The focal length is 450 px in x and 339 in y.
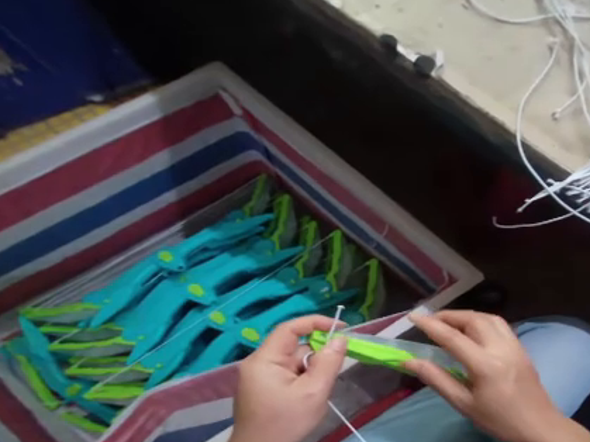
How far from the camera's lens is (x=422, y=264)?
664 mm

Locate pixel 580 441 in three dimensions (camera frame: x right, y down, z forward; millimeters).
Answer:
(180, 181, 221)

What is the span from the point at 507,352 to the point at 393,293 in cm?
67.3

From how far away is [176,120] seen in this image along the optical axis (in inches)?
34.11

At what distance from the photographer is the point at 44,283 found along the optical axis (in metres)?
1.039

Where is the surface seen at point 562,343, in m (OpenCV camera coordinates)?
(0.258, 0.150, 0.374)

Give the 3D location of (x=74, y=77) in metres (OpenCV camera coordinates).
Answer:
(-0.341, -0.283, 0.953)

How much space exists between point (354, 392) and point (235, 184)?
2.087ft

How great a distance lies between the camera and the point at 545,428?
225 millimetres

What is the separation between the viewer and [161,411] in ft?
2.294

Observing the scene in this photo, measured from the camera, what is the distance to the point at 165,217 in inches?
41.15

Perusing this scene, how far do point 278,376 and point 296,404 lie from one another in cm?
2.5

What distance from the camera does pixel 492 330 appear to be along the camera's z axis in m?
0.284

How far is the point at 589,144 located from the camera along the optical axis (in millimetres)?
349

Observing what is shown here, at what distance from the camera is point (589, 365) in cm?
34.9
